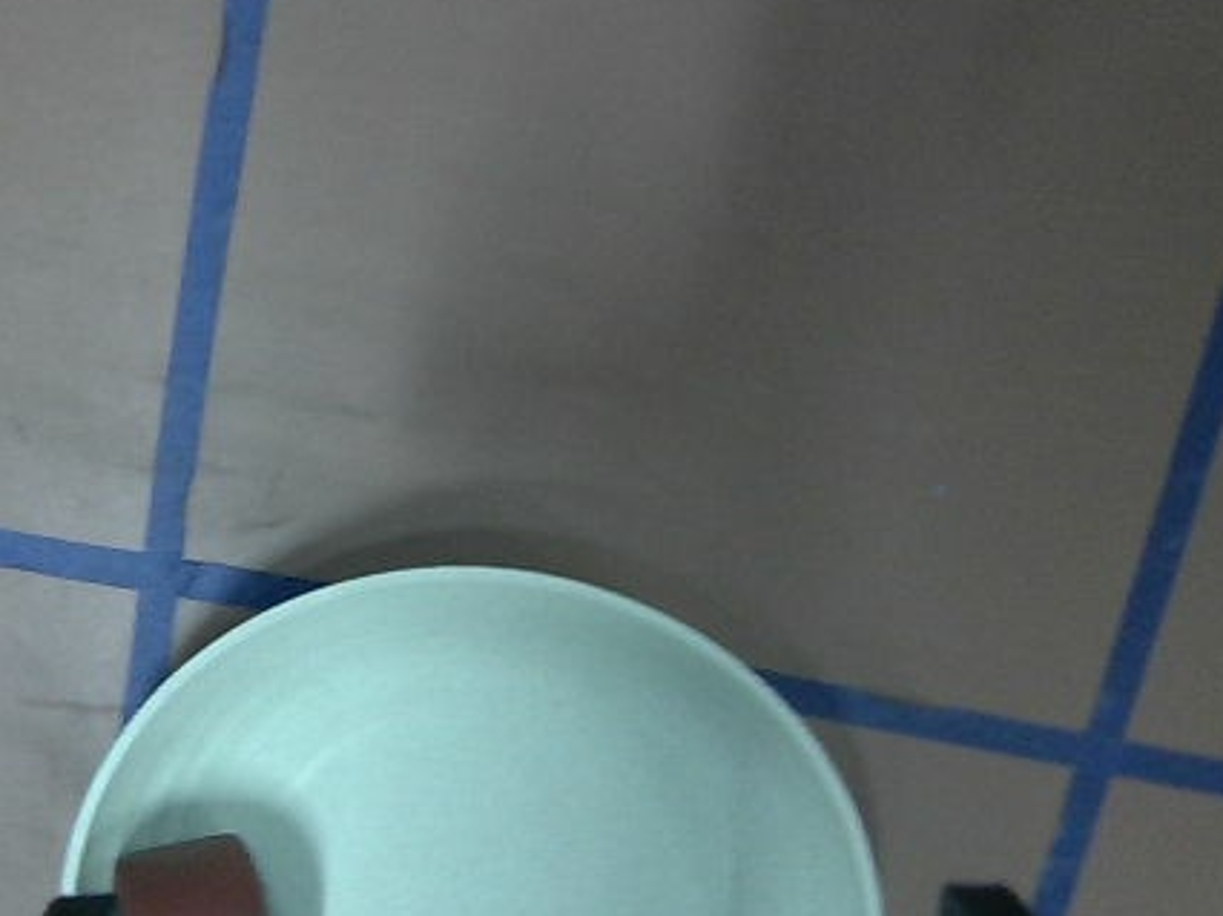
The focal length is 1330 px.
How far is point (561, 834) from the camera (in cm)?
33.7
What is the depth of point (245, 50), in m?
0.306
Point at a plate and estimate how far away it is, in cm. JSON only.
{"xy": [567, 868], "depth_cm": 33.9}
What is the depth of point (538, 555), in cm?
32.8
